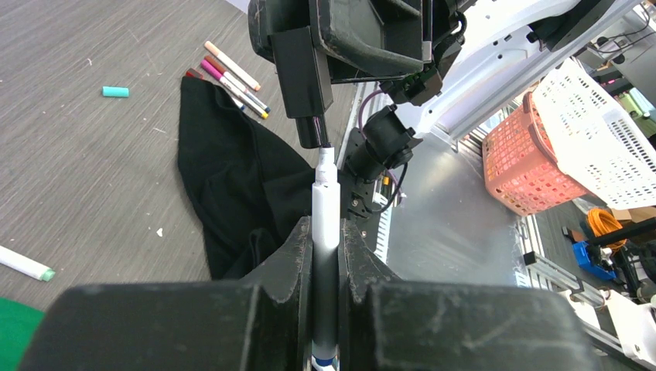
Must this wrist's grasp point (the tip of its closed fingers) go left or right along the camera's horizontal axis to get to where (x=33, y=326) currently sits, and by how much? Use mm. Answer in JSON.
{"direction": "left", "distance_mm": 25}

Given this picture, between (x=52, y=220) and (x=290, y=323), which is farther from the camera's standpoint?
(x=52, y=220)

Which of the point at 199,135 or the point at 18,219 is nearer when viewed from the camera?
the point at 18,219

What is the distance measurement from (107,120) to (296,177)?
0.846 ft

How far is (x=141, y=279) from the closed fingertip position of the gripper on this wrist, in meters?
0.304

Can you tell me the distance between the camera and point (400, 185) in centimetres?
66.6

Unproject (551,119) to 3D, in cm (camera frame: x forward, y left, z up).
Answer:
(72.1, -48.6, 14.9)

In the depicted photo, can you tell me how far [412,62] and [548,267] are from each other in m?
0.813

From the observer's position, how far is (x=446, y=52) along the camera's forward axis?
0.956ft

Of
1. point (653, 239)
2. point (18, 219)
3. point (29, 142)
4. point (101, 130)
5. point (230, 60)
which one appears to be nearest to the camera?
point (18, 219)

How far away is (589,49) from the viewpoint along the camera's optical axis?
804mm

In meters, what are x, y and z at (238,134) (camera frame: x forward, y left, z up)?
(0.511, 0.136, 0.082)

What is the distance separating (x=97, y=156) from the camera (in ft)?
1.322

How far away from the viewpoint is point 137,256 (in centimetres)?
37.0

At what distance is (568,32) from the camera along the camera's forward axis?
0.377 meters

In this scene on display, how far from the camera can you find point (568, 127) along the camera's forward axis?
66.3cm

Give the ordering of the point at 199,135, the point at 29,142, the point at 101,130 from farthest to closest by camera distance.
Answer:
the point at 199,135, the point at 101,130, the point at 29,142

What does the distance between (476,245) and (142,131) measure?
25.28 inches

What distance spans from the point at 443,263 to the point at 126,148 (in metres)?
0.545

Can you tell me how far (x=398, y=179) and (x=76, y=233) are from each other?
52.7 cm

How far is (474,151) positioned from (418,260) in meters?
0.456

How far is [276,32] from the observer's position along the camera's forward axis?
0.088m

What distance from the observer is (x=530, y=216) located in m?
0.878

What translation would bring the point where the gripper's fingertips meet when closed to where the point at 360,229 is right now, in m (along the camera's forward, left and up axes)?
(0.403, -0.056, -0.052)

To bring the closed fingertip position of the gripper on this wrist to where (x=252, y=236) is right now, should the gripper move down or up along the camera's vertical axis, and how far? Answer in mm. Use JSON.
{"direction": "down", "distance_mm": 37}

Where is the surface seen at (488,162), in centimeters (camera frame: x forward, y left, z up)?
(85.7, -41.4, 6.4)
